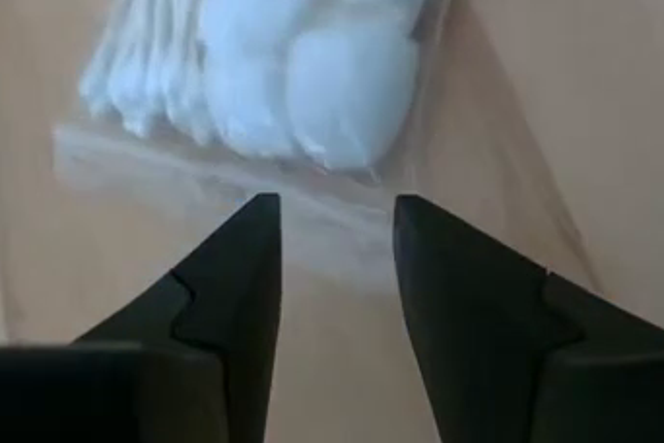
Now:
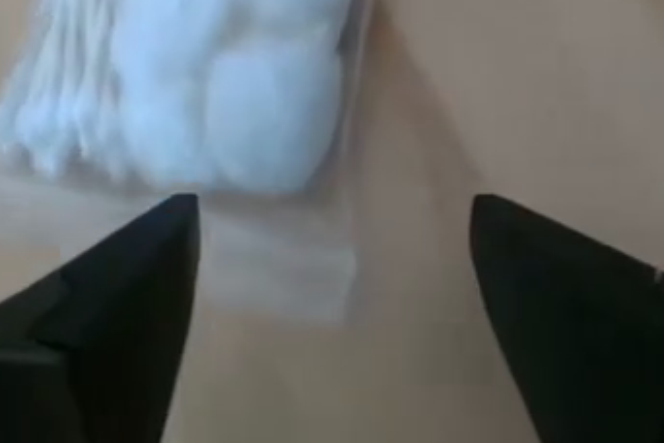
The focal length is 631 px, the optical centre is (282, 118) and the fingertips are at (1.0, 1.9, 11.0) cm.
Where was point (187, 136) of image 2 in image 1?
[268, 111]
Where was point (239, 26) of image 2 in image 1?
[322, 7]
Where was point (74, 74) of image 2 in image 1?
[162, 43]
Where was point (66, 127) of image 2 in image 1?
[155, 93]
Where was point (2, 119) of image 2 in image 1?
[94, 80]
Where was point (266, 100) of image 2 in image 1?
[344, 80]
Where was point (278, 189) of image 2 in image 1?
[351, 164]
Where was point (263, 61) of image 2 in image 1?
[342, 43]
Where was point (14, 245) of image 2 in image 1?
[104, 200]
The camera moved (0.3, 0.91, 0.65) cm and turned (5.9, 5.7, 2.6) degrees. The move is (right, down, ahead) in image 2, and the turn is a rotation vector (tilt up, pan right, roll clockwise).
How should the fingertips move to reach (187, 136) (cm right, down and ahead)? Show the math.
In image 1: (268, 111)
Lens distortion: small
With the camera's turn undone = (268, 111) rotated by (-5.9, -5.7, -2.6) degrees = (206, 178)
Disparity in y = 178 - 136 = 42 px
Pixels from centre = 178 - 118 = 60 px
Depth = (focal length × move down - pixels from centre × move ahead) / disparity = (631 × 0.91 - 60 × 0.65) / 42 = (574.21 - 39) / 42 = 535.21 / 42 = 12.7 cm
Right of the camera = (x - centre x) × depth / focal length = (187 - 282) × 12.7 / 631 = -1.9 cm
Down from the camera = (y - centre y) × depth / focal length = (136 - 118) × 12.7 / 631 = 0.4 cm
Offset = (right, down, depth) - fingertips = (-1.9, 0.4, 12.7) - (1.0, 1.9, 11.0) = (-2.9, -1.5, 1.7) cm
Would closing now pinch that exact spot? no
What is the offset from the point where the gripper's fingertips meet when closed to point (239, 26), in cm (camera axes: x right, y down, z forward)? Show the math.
In image 1: (322, 7)
Lens distortion: small
With the camera's turn undone = (322, 7) rotated by (-5.9, -5.7, -2.6) degrees = (255, 73)
Disparity in y = 73 - 26 = 47 px
Pixels from centre = 73 - 118 = -45 px
Depth = (focal length × move down - pixels from centre × move ahead) / disparity = (631 × 0.91 - (-45) × 0.65) / 47 = (574.21 - (-29.25)) / 47 = 603.46 / 47 = 12.8 cm
Right of the camera = (x - centre x) × depth / focal length = (239 - 282) × 12.8 / 631 = -0.9 cm
Down from the camera = (y - centre y) × depth / focal length = (26 - 118) × 12.8 / 631 = -1.9 cm
Offset = (right, down, depth) - fingertips = (-0.9, -1.9, 12.8) - (1.0, 1.9, 11.0) = (-1.9, -3.8, 1.8) cm
Would closing now pinch that exact spot? no
